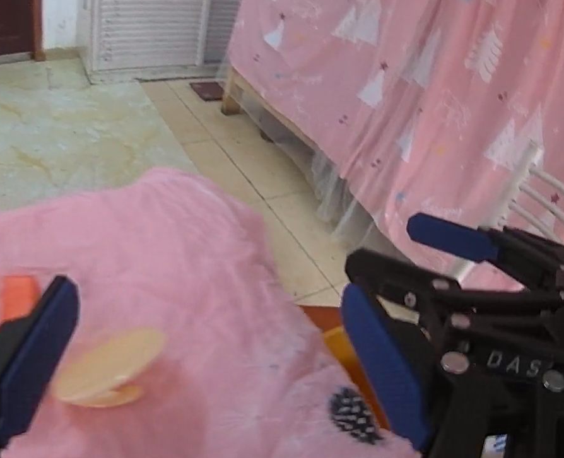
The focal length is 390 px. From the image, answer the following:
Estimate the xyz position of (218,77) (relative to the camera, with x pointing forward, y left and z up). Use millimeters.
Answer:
(2444, 406, 1012)

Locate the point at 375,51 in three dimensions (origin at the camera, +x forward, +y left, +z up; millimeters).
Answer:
(1307, -368, 639)

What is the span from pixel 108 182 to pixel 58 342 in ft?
5.12

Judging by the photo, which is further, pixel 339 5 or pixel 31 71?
pixel 31 71

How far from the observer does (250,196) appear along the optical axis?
1651mm

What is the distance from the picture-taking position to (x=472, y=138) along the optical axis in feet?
3.64

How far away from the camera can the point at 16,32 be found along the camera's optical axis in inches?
79.45

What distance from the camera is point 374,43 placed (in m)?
1.30

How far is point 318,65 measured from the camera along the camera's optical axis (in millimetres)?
1506

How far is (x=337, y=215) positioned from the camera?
5.004 feet

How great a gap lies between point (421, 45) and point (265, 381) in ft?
4.23

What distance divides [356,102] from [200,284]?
50.18 inches

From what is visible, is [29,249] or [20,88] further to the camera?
[20,88]

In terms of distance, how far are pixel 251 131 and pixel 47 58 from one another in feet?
5.62

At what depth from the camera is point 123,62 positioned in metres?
2.15

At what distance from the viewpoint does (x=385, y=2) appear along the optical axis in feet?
4.05

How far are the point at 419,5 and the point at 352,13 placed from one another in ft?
1.00

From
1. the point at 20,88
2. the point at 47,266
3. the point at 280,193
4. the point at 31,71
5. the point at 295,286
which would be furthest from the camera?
the point at 31,71

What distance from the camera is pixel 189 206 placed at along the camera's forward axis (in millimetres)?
352

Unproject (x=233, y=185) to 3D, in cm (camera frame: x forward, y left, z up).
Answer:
(167.2, 21.1, 19.1)

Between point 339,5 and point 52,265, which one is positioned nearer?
point 52,265

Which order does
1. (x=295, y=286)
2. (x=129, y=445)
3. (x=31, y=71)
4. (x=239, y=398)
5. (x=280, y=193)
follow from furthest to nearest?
(x=31, y=71), (x=280, y=193), (x=295, y=286), (x=239, y=398), (x=129, y=445)

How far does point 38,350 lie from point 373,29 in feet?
4.91
